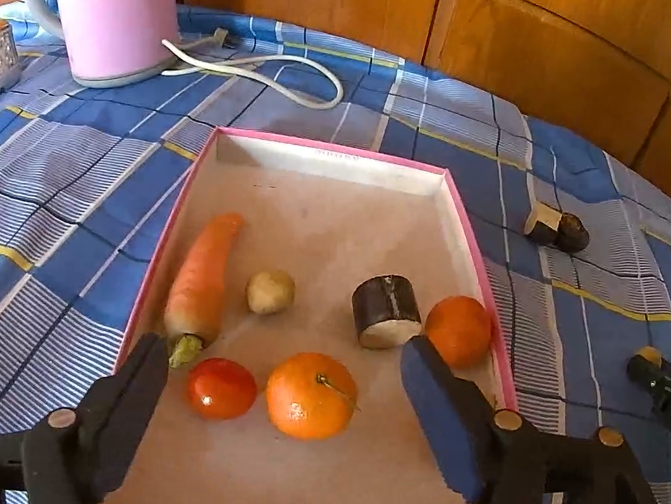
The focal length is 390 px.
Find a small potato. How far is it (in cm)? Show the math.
Location: (270, 289)
Edges: (247, 294), (294, 289)
Size in pixels = √((294 − 247)² + (294 − 289)²) = 47 px
Actual size ≈ 2.5 cm
Depth = focal length × actual size / size in pixels = 390 × 2.5 / 47 = 20.7 cm
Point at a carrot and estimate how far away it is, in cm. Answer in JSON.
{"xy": [193, 312], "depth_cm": 17.4}
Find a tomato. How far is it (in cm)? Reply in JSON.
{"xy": [221, 389], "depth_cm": 15.6}
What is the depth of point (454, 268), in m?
0.249
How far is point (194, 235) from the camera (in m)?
0.233
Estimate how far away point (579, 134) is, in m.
0.439
